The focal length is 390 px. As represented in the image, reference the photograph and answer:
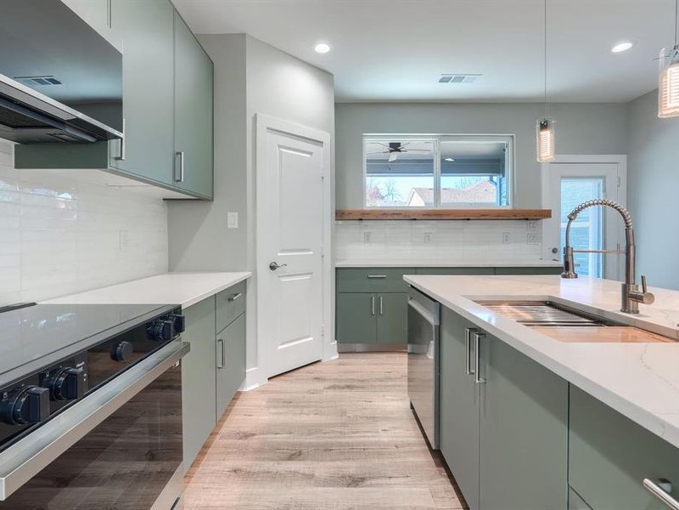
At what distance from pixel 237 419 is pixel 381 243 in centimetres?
258

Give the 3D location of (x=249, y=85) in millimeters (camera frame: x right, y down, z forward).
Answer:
(-681, -1285, 2936)

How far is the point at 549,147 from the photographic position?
2315 mm

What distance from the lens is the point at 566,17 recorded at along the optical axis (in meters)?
2.81

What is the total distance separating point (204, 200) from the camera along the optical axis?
9.34 feet

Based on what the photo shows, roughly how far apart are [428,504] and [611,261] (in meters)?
4.12

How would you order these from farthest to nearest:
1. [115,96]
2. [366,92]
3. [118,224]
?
[366,92]
[118,224]
[115,96]

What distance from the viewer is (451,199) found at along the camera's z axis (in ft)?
14.9

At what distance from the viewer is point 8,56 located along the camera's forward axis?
96 cm

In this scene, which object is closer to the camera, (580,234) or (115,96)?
(115,96)

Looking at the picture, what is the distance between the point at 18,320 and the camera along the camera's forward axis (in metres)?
1.19

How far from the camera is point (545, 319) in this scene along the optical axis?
149 centimetres

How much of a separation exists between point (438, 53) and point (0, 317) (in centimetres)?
342

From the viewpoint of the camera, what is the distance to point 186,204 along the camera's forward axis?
287 centimetres

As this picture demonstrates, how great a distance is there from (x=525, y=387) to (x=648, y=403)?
0.50 m

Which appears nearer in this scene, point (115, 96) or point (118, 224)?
point (115, 96)

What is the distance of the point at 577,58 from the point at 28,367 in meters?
4.27

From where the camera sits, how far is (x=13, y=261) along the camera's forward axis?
56.4 inches

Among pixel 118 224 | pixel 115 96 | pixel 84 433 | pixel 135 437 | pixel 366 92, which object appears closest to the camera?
pixel 84 433

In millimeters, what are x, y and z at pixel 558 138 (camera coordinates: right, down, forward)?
(2533, -1350, 4566)

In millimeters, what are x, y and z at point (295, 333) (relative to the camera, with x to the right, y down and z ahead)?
(-373, 665, 3292)

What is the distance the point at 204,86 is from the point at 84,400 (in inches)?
93.6

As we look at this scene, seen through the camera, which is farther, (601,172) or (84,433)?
(601,172)
